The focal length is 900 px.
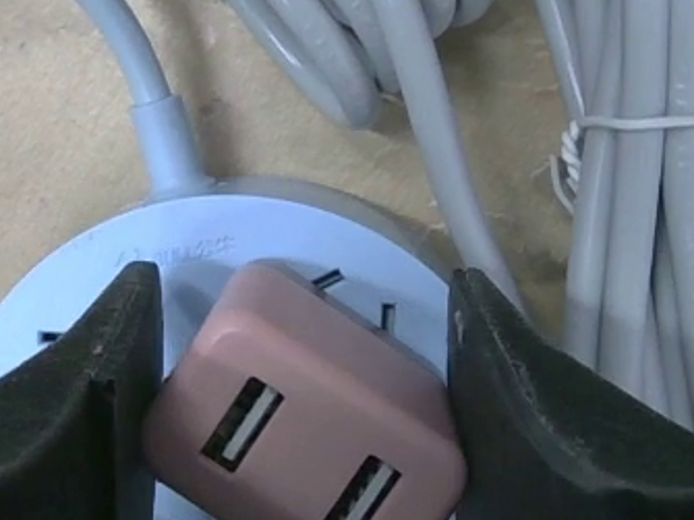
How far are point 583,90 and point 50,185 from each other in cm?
11.0

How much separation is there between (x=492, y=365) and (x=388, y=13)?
0.061 meters

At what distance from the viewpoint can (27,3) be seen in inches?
7.18

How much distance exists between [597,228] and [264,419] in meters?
0.066

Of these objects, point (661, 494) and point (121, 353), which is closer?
point (661, 494)

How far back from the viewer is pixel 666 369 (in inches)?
5.93

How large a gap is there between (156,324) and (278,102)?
0.234ft

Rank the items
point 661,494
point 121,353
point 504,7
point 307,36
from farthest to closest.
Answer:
point 504,7
point 307,36
point 121,353
point 661,494

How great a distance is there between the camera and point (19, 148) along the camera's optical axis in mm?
188

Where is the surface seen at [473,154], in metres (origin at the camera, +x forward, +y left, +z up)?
(0.182, -0.025, 0.022)

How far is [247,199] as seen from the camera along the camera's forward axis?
0.144m

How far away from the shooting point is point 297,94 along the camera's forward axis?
0.598 ft

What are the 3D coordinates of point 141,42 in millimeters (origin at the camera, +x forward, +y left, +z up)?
(162, 38, 40)

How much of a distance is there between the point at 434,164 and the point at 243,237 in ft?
0.108

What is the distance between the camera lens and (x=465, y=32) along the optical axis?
177mm

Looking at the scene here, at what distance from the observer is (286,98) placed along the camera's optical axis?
7.19 inches

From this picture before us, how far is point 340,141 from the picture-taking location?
0.183 m

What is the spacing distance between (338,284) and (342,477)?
0.123ft

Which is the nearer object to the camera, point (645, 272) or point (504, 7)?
point (645, 272)

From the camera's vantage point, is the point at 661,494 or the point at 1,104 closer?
the point at 661,494

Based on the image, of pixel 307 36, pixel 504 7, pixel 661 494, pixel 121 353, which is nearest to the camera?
pixel 661 494

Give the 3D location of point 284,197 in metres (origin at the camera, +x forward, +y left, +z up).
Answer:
(0.146, 0.010, 0.010)

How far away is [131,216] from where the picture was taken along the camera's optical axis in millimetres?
147
